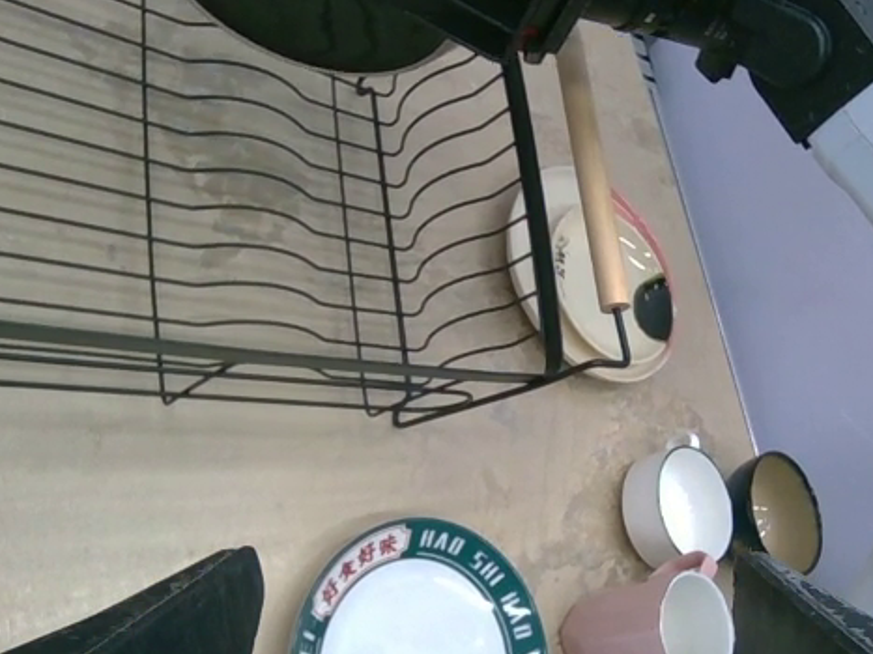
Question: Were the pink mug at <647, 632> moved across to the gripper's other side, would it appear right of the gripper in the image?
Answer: no

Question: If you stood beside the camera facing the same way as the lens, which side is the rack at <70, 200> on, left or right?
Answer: left

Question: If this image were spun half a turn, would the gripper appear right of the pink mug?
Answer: yes

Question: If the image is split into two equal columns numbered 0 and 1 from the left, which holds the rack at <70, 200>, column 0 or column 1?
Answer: column 0

